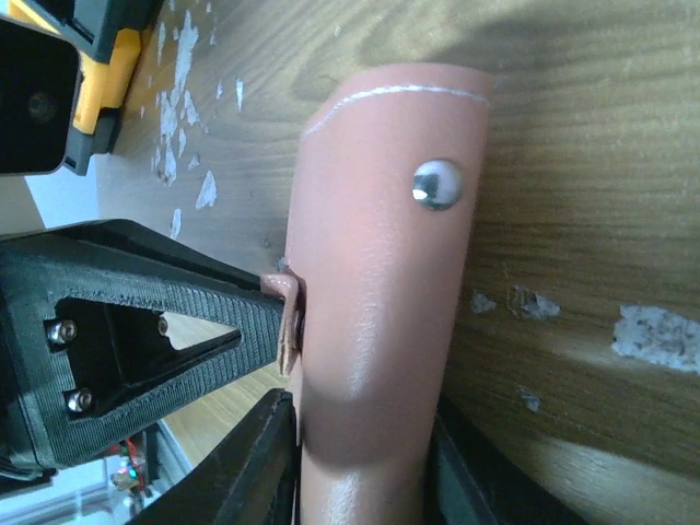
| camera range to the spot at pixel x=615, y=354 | 66 mm |
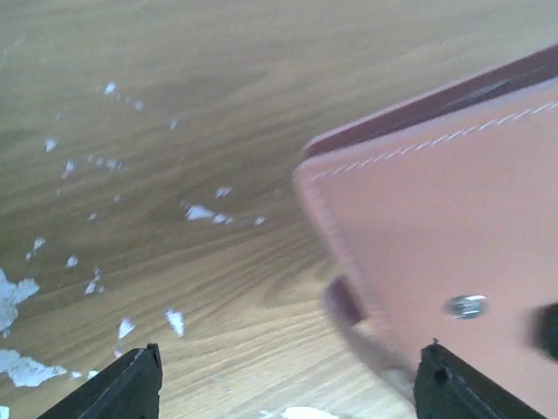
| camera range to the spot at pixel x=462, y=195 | 89 mm |
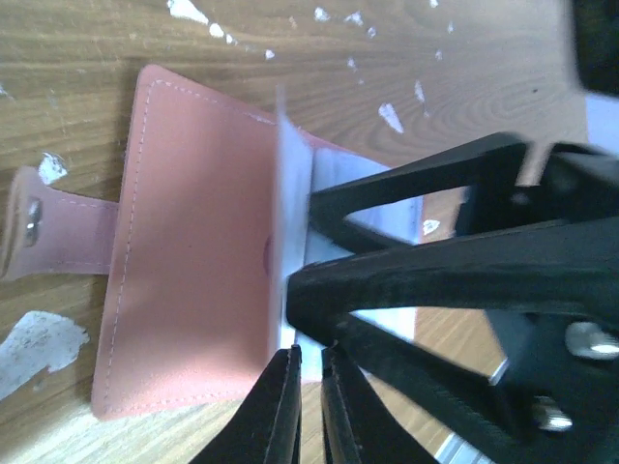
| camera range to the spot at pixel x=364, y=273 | 84 mm |
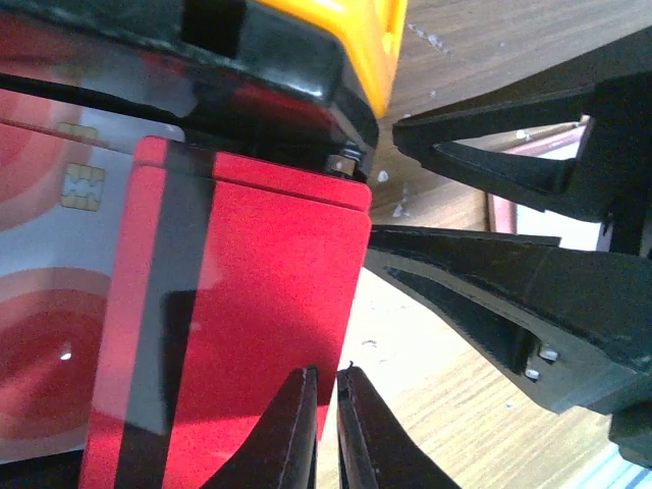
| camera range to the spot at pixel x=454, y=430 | 211 mm |
